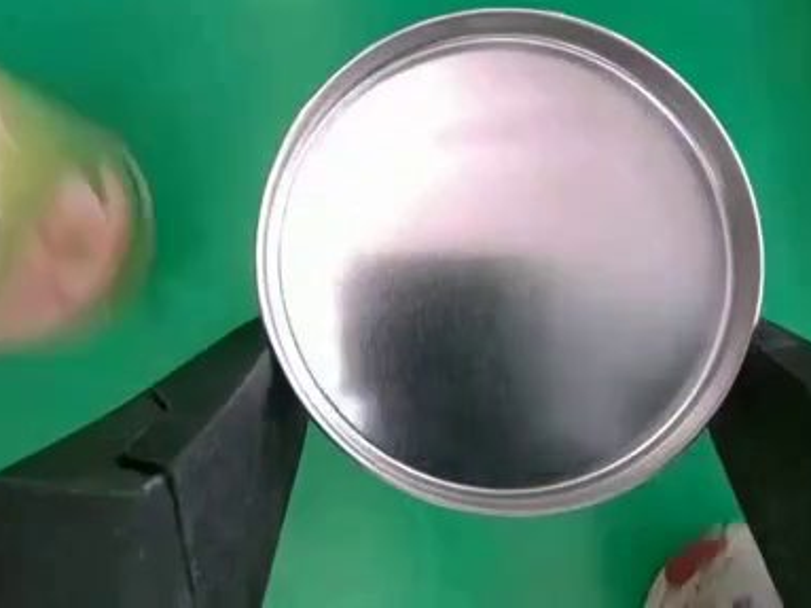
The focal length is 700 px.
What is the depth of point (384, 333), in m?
0.094
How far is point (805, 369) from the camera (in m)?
0.081
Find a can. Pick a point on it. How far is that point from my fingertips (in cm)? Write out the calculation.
Where the fingertips would meet: pixel (524, 344), depth ≈ 10.9 cm
Can: pixel (509, 259), depth ≈ 9.6 cm
Ahead = object depth - fingertip depth = 9.6 - 10.9 = -1.3 cm
Right of the fingertips ≈ -0.3 cm
Down from the fingertips ≈ -1.4 cm
Straight-line distance = sqrt(ahead^2 + right^2 + down^2) = sqrt((-1.3)^2 + (-0.3)^2 + (-1.4)^2) = 1.9 cm
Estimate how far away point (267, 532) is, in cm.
8.4
